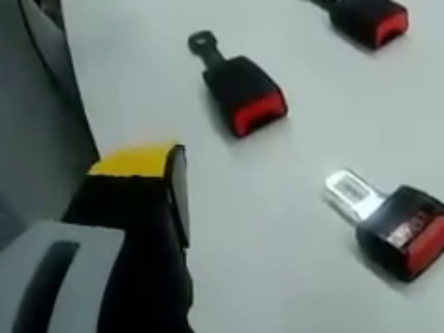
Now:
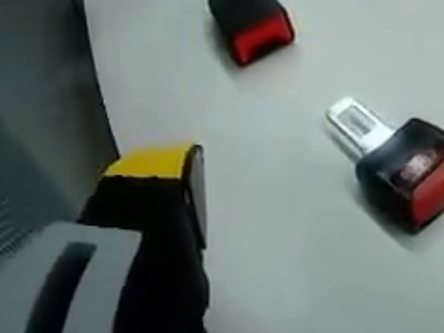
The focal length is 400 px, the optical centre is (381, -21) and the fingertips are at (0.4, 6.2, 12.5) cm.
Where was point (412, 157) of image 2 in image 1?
[405, 218]
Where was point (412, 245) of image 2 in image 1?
[407, 294]
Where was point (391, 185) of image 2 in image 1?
[388, 243]
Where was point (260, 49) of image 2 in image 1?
[256, 122]
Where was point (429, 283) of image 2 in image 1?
[421, 328]
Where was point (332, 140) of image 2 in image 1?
[331, 207]
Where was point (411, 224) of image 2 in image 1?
[405, 275]
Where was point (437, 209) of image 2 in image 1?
[427, 263]
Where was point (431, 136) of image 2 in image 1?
[420, 200]
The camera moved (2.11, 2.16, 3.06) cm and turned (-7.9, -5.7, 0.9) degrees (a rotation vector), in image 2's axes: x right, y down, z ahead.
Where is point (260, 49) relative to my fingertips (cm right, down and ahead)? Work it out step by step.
Match in image 1: (256, 122)
Lens distortion: too large to triangulate
Depth ~ 27.8 cm
Right of the camera ~ -8.8 cm
Down from the camera ~ 5.1 cm
Offset = (right, down, depth) - fingertips = (-8.8, 5.1, 27.8) - (0.4, 6.2, 12.5) = (-9.2, -1.1, 15.3) cm
If I closed now, would that point be between the fingertips? no
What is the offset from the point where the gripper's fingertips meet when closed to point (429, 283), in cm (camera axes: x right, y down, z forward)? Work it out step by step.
Match in image 1: (421, 328)
Lens distortion: too large to triangulate
Depth ~ 15.1 cm
Right of the camera ~ 2.3 cm
Down from the camera ~ 14.7 cm
Offset = (right, down, depth) - fingertips = (2.3, 14.7, 15.1) - (0.4, 6.2, 12.5) = (1.9, 8.5, 2.6) cm
If I closed now, would that point be between the fingertips? no
